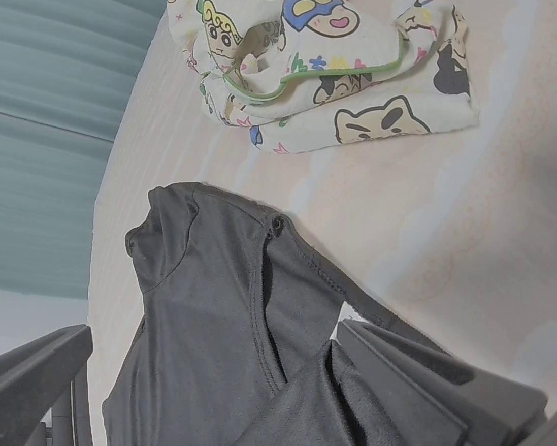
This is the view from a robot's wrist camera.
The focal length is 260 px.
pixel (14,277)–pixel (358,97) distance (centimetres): 273.1
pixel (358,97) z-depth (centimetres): 13.5
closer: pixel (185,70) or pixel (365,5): pixel (365,5)
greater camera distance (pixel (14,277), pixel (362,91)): pixel (14,277)
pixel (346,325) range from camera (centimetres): 10.2
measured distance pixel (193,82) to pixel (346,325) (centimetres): 41.6
